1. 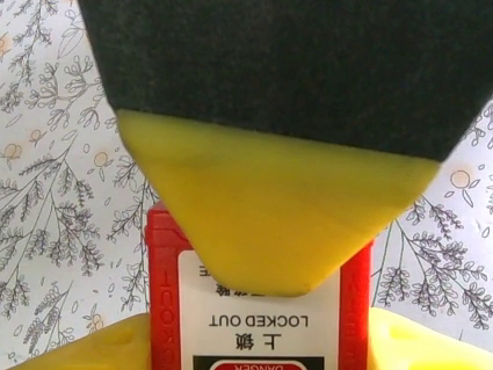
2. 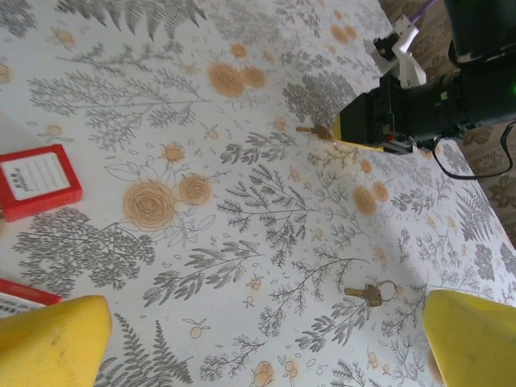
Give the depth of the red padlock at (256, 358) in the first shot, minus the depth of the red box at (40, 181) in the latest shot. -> -0.122 meters
